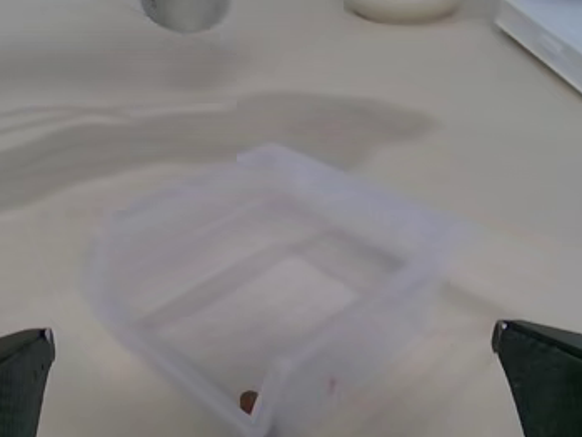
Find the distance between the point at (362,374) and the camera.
23.8 centimetres

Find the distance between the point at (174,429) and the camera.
21.2 centimetres

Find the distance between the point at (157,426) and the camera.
21.2 centimetres

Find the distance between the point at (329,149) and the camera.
38.4 centimetres

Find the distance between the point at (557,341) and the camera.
9.0 centimetres

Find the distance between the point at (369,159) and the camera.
37.4 centimetres

